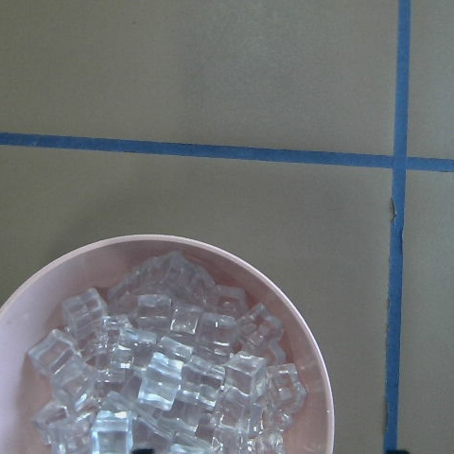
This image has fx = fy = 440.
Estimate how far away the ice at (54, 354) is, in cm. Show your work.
Actual size ≈ 2.1 cm
Edges: (44, 338), (62, 365)
Size in the image = √((62 - 44)² + (365 - 338)²) = 32 px
Depth = focal length · actual size / size in the image = 440 · 2.1 / 32 = 28.9 cm
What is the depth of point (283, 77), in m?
0.354
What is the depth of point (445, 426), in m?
0.329
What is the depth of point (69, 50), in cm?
35.9
